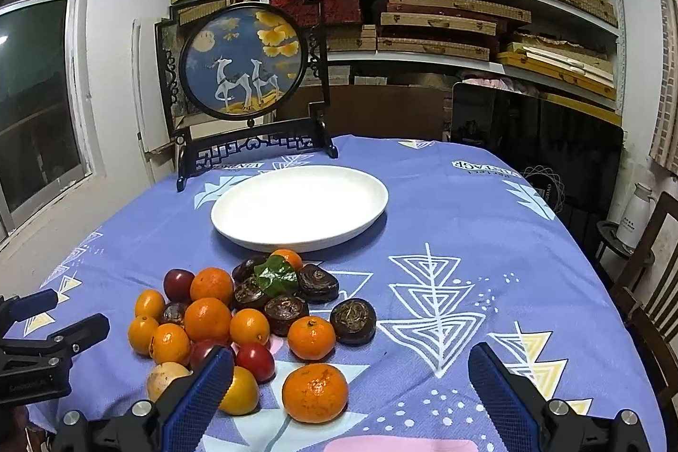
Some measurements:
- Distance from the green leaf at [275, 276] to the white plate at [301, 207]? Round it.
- 20 centimetres.
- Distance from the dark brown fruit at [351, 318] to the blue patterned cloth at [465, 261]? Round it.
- 17 centimetres.
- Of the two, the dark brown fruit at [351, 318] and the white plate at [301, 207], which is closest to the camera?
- The dark brown fruit.
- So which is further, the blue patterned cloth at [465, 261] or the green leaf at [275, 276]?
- The blue patterned cloth.
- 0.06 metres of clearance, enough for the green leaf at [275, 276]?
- Yep.
